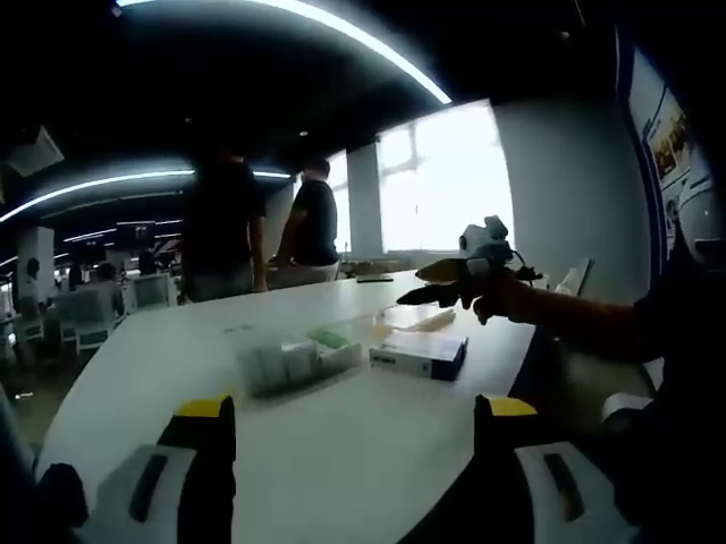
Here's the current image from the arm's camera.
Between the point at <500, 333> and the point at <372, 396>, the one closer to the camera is the point at <372, 396>.
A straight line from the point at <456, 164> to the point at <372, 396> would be 280.7 cm long.
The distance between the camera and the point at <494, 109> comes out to 180.1 cm.
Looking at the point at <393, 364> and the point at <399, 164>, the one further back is the point at <399, 164>.
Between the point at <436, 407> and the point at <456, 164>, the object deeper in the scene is the point at <456, 164>.
